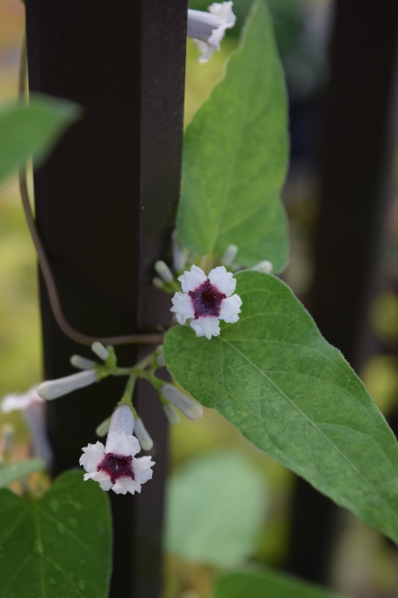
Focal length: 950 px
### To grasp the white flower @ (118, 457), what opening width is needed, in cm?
0.9 cm

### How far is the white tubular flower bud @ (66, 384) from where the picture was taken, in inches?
5.3 in

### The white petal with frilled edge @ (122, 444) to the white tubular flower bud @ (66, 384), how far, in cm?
1.6 cm

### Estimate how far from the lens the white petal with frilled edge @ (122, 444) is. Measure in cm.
12.4 cm

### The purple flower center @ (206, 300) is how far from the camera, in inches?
5.0 in

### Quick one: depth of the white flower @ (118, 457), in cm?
12.5 cm

